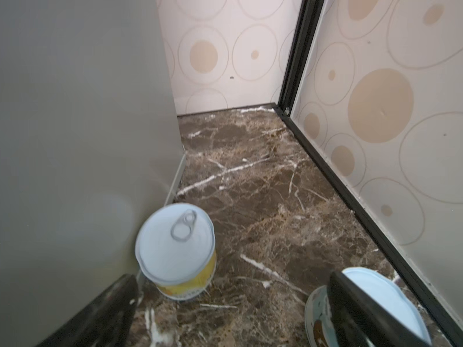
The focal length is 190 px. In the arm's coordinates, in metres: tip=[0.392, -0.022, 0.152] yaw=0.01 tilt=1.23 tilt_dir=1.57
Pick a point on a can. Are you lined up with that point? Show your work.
Can: pixel (175, 240)
Spot straight below the gripper: (226, 328)
Error right in the picture: about -0.052 m
Error up in the picture: about 0.060 m
Picture right, in the arm's axes = (cos(yaw), sin(yaw)) = (cos(0.01), sin(0.01)) = (1.000, 0.010)
Picture up, in the arm's axes = (-sin(yaw), cos(yaw)) = (-0.010, 1.000)
Move = error right * picture right + error up * picture up = -0.052 * (1.000, 0.010) + 0.060 * (-0.010, 1.000) = (-0.053, 0.059) m
Target = tip + move = (0.392, -0.022) + (-0.053, 0.059) = (0.339, 0.037) m
Length of the move = sqrt((-0.053)^2 + 0.059^2) = 0.079 m
Lined up (within 0.02 m)? 0.079 >= 0.02, so no
